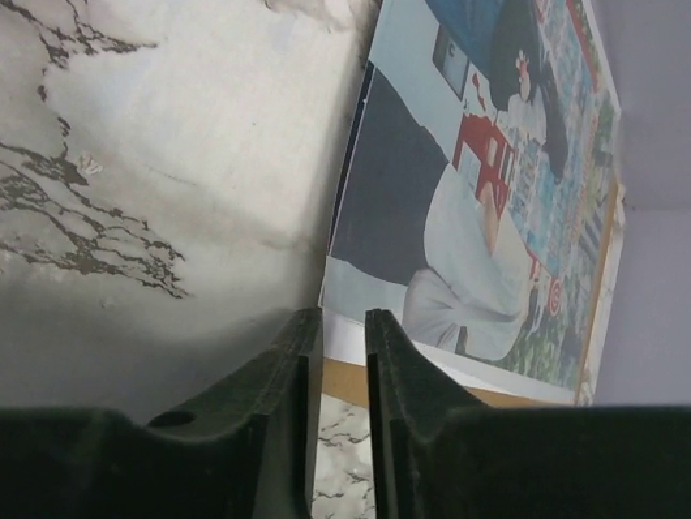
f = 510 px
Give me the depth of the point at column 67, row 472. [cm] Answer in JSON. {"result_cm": 3.3}
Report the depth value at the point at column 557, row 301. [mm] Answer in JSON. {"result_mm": 384}
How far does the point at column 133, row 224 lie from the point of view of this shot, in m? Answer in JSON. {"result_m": 0.116}
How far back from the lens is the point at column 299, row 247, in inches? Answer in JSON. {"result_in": 6.2}
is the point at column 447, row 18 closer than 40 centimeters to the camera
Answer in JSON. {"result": true}
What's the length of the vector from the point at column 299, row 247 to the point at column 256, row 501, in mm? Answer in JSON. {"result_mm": 102}
